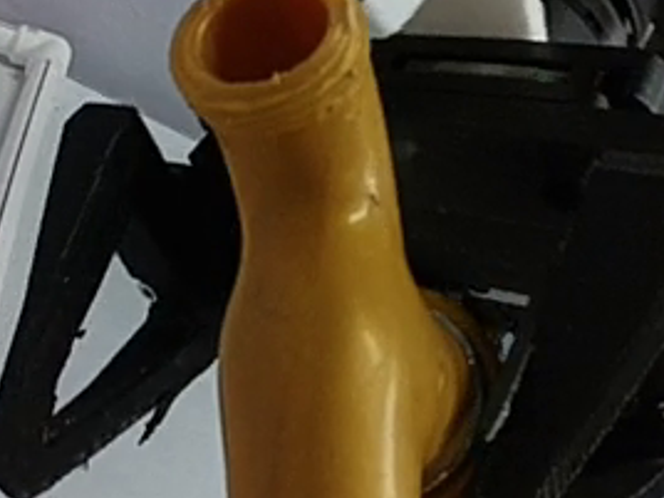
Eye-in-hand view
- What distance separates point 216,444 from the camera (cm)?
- 48.5 centimeters
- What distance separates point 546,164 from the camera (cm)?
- 12.9 centimeters
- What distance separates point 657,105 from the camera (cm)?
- 13.2 centimeters
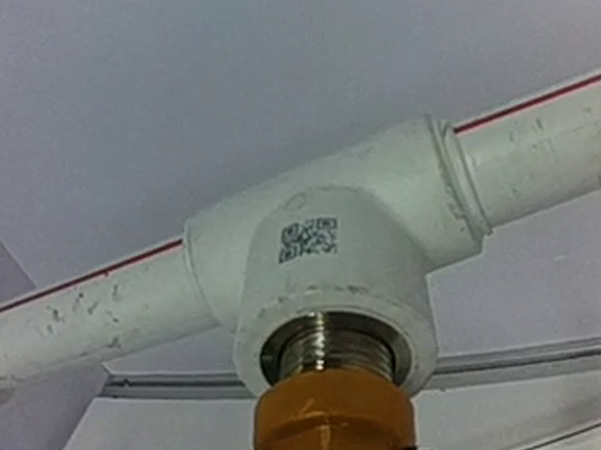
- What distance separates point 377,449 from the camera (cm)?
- 10.1 centimeters
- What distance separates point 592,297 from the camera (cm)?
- 54.9 centimeters
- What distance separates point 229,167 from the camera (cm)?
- 58.0 centimeters
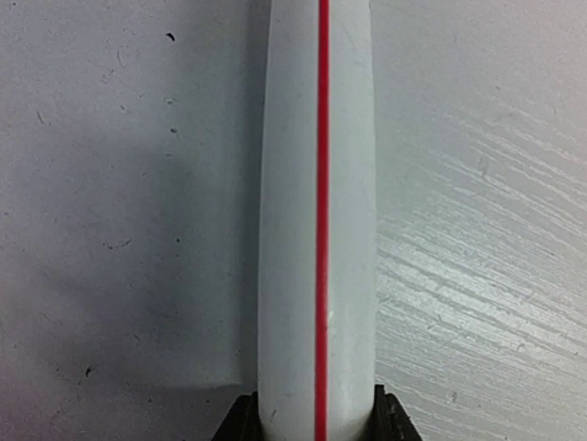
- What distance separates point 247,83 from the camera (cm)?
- 10.8 centimeters
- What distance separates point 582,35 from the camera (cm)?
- 10.7 centimeters
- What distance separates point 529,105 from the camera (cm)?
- 10.5 centimeters
